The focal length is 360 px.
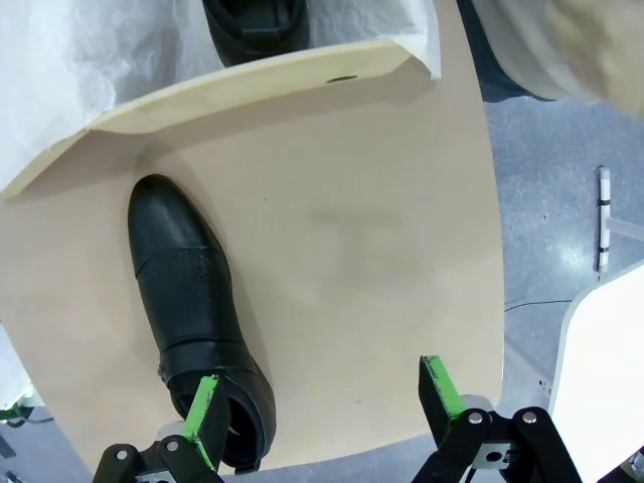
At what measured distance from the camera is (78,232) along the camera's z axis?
1.020 ft

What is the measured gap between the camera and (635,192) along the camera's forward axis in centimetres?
130.5

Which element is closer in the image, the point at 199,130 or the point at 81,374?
the point at 199,130

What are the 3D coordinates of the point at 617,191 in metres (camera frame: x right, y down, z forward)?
(1.383, -0.267, 1.294)

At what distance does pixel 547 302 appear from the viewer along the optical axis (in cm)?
139.9

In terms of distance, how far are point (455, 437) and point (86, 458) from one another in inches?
21.63

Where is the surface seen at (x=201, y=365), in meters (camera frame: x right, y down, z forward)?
(-0.090, 0.087, 0.253)

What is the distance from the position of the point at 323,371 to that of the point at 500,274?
215mm

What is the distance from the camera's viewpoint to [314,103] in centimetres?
30.0

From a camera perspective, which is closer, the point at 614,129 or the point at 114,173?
the point at 114,173

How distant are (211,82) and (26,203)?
11.16 inches

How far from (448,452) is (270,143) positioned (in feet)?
0.918

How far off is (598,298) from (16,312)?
2.430 feet

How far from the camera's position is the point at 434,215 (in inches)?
13.20

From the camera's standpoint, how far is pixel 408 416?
0.397m

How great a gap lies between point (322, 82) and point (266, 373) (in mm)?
286

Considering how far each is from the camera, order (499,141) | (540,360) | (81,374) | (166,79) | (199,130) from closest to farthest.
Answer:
1. (166,79)
2. (199,130)
3. (81,374)
4. (499,141)
5. (540,360)

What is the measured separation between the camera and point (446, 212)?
33.5cm

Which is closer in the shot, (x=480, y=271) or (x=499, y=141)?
(x=480, y=271)

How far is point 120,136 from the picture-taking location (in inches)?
11.51

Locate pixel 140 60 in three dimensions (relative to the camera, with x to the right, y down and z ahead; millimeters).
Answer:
(-127, -132, 210)

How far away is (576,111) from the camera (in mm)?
1194

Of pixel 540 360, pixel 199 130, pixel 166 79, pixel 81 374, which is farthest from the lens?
pixel 540 360
